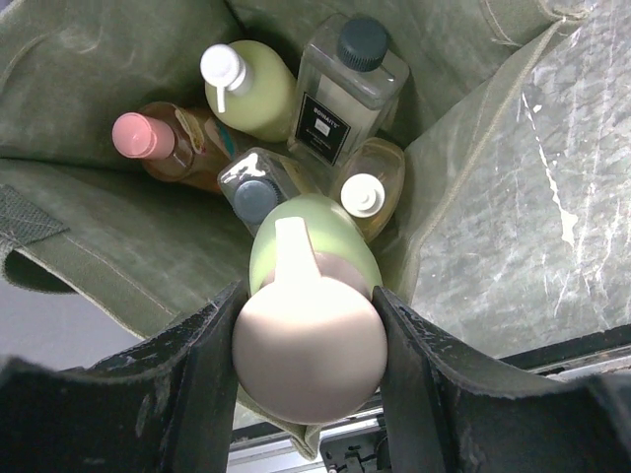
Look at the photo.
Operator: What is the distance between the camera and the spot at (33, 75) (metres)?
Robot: Around 0.210 metres.
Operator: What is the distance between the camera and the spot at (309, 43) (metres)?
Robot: Around 0.280 metres.
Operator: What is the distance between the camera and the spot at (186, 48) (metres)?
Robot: Around 0.304 metres.
